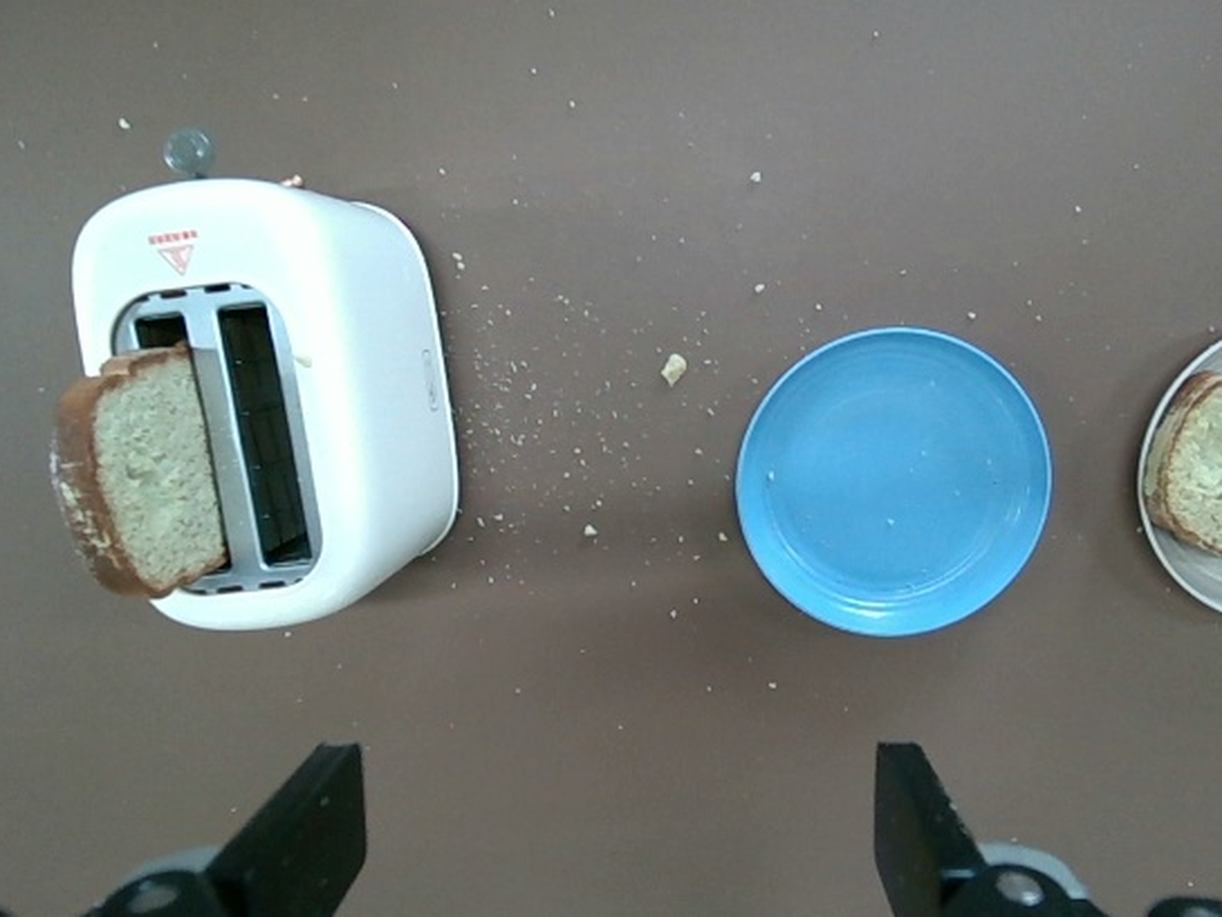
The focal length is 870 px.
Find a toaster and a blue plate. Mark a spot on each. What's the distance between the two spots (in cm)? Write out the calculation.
Toaster: at (294, 290), depth: about 40.6 cm
Blue plate: at (891, 478), depth: about 56.3 cm
Offset in the image plane: about 33.2 cm
Depth offset = 56.3 - 40.6 = 15.7 cm
Total distance = sqrt(offset in the image plane^2 + depth offset^2) = sqrt(33.2^2 + 15.7^2) = 36.7 cm
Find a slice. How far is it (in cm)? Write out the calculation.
Position in the image: (135, 480)
Edge pixels: (112, 357), (154, 596)
Span in pixels = sqrt((154 - 112)^2 + (596 - 357)^2) = 243 px
Physical span: about 10.5 cm
Distance = focal length * physical span / span in pixels = 870 * 10.5 / 243 = 37.6 cm
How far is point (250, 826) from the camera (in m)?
0.120
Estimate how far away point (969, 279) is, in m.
0.551
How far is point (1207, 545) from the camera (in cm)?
53.6
